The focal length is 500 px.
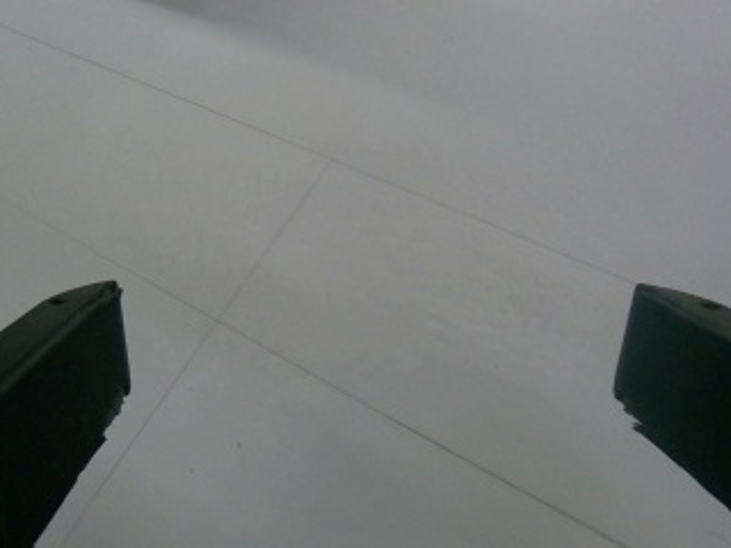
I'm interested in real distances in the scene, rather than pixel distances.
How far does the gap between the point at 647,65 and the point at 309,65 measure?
0.560 ft

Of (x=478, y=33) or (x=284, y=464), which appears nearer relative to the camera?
(x=284, y=464)

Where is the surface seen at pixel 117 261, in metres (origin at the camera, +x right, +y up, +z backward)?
(-0.109, 0.006, -0.209)

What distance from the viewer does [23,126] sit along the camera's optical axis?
0.799 ft

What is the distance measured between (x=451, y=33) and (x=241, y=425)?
0.23m

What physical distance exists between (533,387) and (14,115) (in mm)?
284

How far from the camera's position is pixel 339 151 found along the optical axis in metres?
0.23

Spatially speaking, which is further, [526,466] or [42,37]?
[42,37]

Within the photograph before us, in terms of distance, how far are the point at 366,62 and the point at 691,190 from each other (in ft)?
0.54

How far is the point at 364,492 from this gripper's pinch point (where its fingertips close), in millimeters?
90

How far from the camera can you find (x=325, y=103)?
249 millimetres

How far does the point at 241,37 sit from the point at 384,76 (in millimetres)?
86

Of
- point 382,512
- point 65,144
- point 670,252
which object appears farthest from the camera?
point 65,144

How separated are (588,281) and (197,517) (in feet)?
0.56

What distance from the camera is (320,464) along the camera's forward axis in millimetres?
174

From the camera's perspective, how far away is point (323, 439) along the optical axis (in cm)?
17.8

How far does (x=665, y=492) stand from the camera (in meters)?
0.17

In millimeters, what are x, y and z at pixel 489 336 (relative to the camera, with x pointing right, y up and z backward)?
(47, -24, -196)

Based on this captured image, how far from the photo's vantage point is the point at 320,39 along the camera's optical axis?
0.887 ft

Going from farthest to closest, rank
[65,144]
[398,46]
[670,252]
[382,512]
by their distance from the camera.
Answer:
1. [398,46]
2. [65,144]
3. [670,252]
4. [382,512]

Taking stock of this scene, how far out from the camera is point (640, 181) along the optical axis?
229 mm

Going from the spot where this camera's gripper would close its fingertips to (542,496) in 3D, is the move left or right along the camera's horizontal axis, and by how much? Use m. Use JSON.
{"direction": "right", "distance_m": 0.060}

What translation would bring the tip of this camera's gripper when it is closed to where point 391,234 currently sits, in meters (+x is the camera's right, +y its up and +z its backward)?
(0.012, 0.024, -0.103)

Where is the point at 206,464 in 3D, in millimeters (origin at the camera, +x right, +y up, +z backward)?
(-57, -68, -173)

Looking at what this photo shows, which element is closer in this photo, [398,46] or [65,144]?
[65,144]

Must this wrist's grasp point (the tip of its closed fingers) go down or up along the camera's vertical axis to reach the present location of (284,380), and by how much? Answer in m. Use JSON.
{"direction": "down", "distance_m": 0.034}

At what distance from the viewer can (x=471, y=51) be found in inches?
10.45
